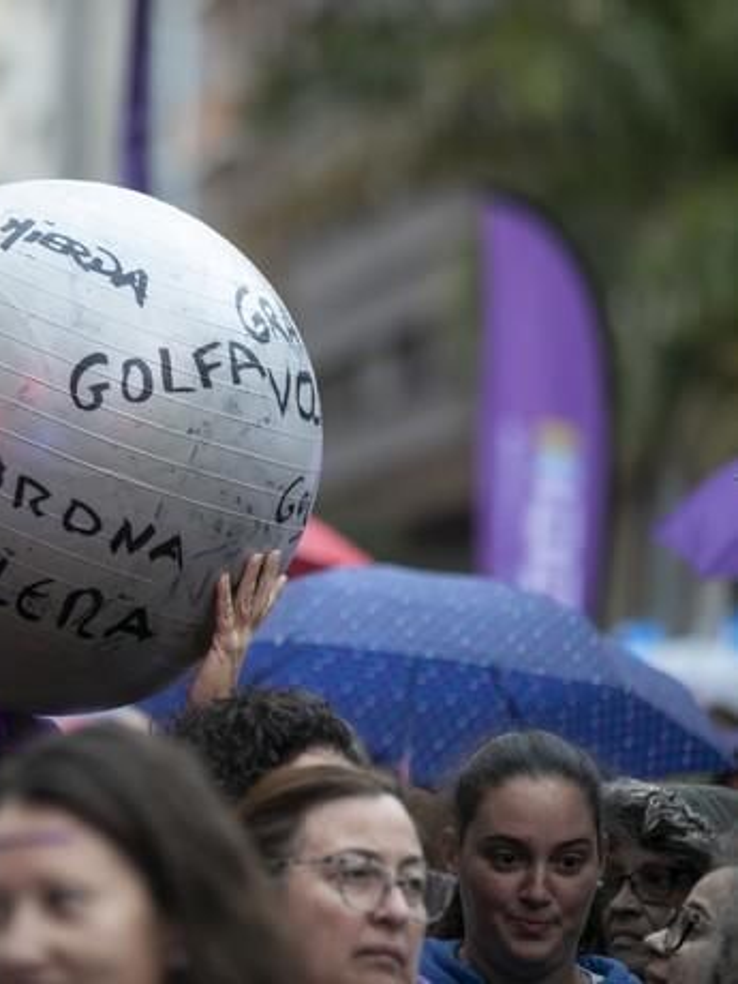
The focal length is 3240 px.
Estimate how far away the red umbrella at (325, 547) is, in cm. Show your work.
Edges: (291, 560), (371, 560)
Physical size ≈ 24.6 cm
Size in the image = 371 - 291 = 80 px
Depth = focal length * physical size / size in the image = 3240 * 24.6 / 80 = 996.3 cm
